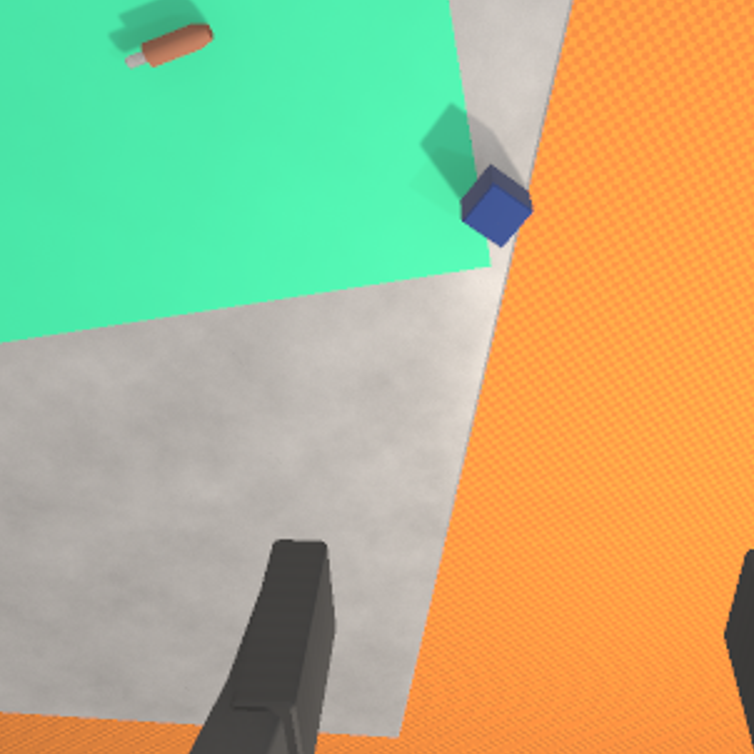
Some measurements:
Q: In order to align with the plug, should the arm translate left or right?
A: Left for the plug.
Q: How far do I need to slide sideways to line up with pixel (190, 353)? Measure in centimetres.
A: Approximately 17.8 cm to the left.
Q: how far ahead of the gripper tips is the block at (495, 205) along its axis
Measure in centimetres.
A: The block at (495, 205) is 31.6 cm ahead.
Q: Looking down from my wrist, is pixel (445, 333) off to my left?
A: Yes
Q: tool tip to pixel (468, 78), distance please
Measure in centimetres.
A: 34.4 cm in a straight line.
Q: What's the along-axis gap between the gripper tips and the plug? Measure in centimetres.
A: 32.2 cm.
